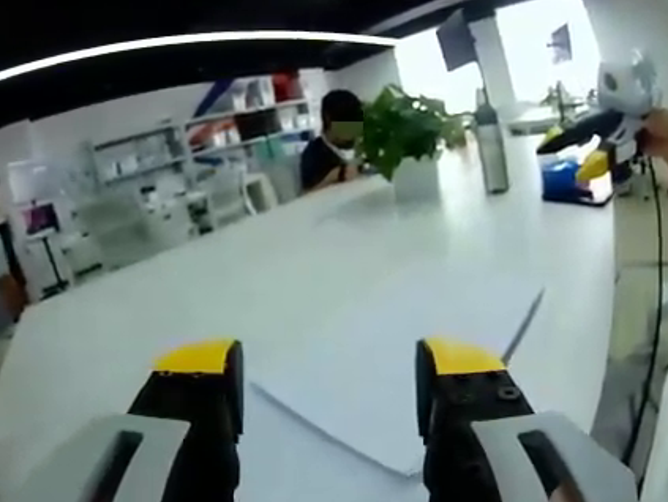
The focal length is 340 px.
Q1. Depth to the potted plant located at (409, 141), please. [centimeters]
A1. 84.8 cm

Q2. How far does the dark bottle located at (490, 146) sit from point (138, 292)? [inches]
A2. 38.5 in

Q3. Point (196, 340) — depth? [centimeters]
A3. 47.2 cm

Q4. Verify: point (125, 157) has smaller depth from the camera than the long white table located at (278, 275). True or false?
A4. False

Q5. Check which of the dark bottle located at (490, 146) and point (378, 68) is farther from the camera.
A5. Point (378, 68)

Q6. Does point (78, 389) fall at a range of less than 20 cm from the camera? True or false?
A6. False

